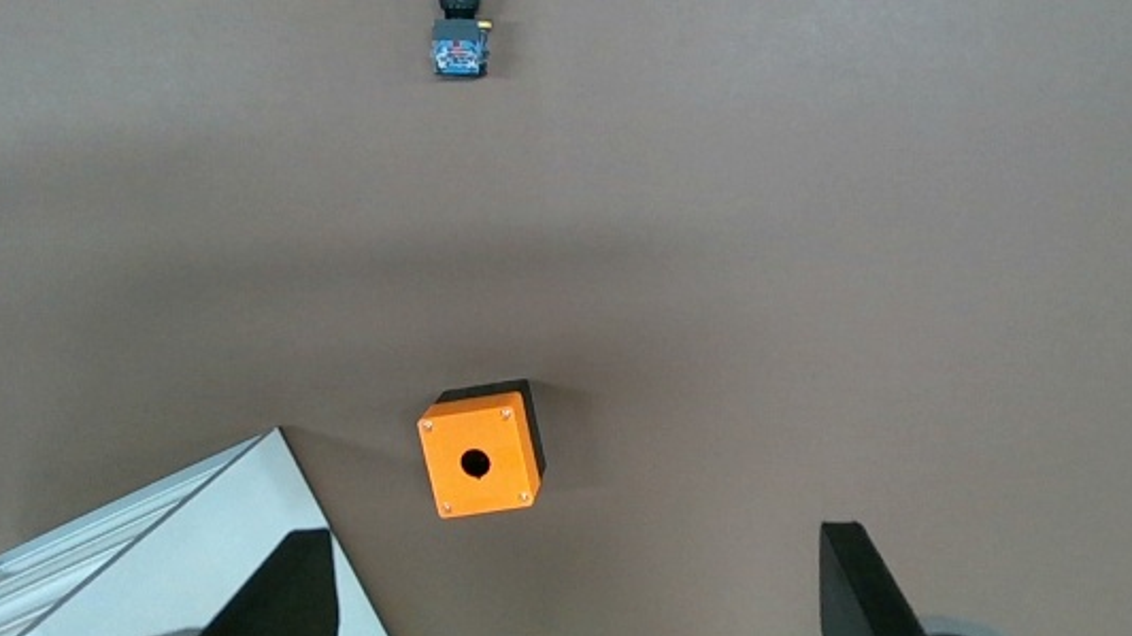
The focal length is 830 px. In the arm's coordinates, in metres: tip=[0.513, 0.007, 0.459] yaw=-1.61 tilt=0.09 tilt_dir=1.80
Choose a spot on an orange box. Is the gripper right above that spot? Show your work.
Orange box: at (479, 437)
Going straight down, the gripper lands at: (668, 231)
Gap right in the picture: about -0.135 m
Gap up in the picture: about -0.140 m
Picture right, in the arm's axes = (cos(yaw), sin(yaw)) = (cos(-1.61), sin(-1.61)) = (-0.039, -0.999)
Picture up, in the arm's axes = (-sin(yaw), cos(yaw)) = (0.999, -0.039)
Move = gap right * picture right + gap up * picture up = -0.135 * (-0.039, -0.999) + (-0.140) * (0.999, -0.039) = (-0.135, 0.140) m
New position = tip + move = (0.513, 0.007) + (-0.135, 0.140) = (0.378, 0.147) m
Distance to move = sqrt((-0.135)^2 + 0.140^2) = 0.194 m
Lined up (within 0.02 m)? 0.194 >= 0.02, so no
